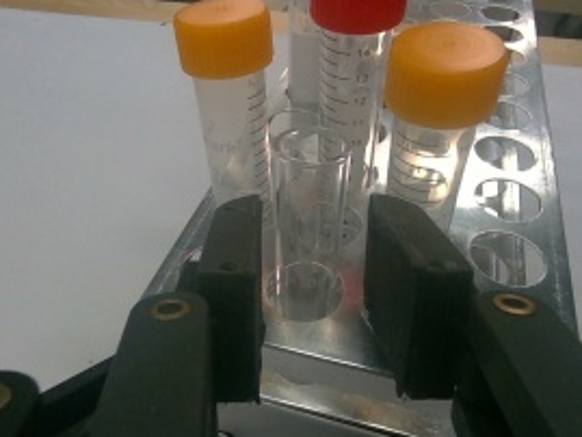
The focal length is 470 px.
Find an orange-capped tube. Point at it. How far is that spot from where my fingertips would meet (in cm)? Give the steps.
Where the fingertips would meet: pixel (318, 267), depth ≈ 11.2 cm
Orange-capped tube: pixel (448, 55), depth ≈ 8.1 cm
Ahead = object depth − fingertip depth = 8.1 − 11.2 = -3.1 cm
Right of the fingertips ≈ 2.0 cm
Down from the fingertips ≈ -3.9 cm
Distance = √(ahead² + right² + down²) = √((-3.1)² + 2.0² + (-3.9)²) = 5.4 cm
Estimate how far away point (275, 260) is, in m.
0.101
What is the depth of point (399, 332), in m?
0.082
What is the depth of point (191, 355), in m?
0.063
